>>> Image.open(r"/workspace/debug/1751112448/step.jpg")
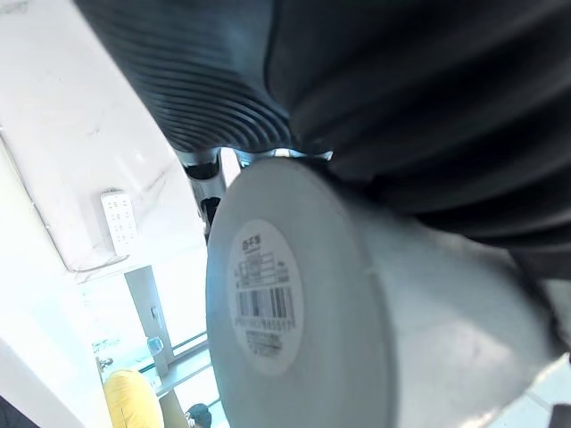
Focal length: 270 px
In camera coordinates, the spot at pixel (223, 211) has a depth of 96 mm.
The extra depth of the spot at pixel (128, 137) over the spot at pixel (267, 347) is 634 mm.
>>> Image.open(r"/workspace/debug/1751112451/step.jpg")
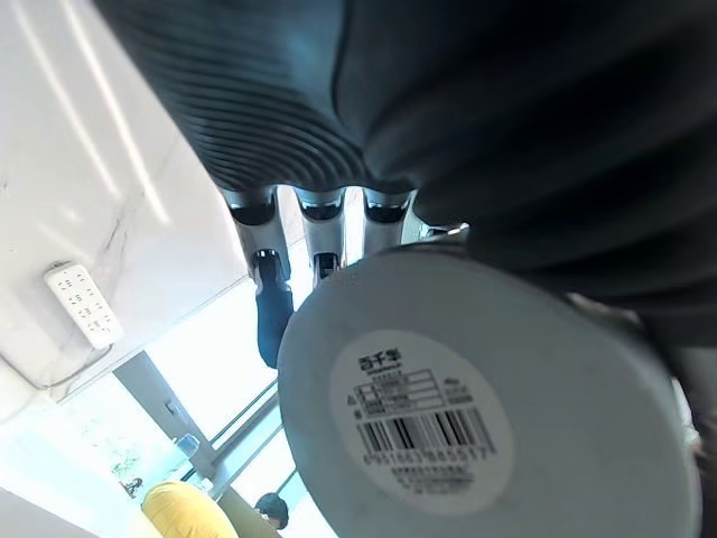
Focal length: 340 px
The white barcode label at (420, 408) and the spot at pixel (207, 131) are 80 mm apart.
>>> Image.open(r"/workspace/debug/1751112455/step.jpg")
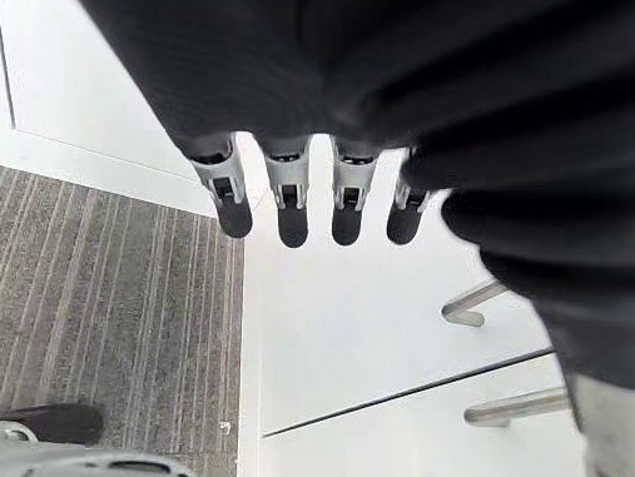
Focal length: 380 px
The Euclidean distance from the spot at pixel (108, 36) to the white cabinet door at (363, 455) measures 371 mm.
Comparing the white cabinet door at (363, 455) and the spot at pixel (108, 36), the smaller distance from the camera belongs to the spot at pixel (108, 36).
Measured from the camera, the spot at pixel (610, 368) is 66 mm away.
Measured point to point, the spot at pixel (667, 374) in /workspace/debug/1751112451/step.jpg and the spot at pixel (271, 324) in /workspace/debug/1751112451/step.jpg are 102 mm apart.
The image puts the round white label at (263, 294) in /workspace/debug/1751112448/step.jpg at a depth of 80 mm.
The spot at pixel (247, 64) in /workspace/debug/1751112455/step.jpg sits 69 mm from the camera.
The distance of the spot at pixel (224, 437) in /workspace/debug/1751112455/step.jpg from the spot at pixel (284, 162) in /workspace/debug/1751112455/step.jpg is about 545 mm.
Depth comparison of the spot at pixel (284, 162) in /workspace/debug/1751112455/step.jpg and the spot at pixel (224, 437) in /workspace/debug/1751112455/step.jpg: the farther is the spot at pixel (224, 437) in /workspace/debug/1751112455/step.jpg.
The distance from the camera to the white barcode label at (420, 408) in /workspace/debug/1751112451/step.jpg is 82 mm.
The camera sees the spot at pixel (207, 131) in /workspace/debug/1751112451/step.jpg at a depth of 76 mm.
